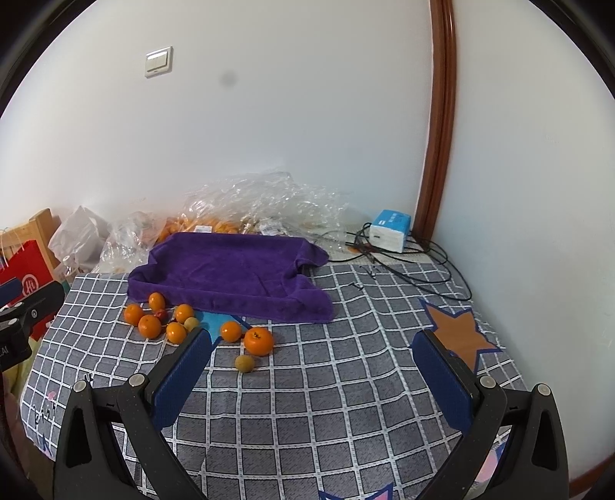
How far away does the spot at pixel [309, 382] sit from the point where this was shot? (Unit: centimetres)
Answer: ~27.6 cm
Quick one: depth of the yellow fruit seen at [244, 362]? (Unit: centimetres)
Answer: ~27.9 cm
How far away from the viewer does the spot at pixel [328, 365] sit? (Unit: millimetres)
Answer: ~301 mm
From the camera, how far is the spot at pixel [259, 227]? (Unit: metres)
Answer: ~0.551 m
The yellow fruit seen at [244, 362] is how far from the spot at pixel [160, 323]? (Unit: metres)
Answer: ~0.164 m
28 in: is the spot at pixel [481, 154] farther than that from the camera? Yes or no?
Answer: no
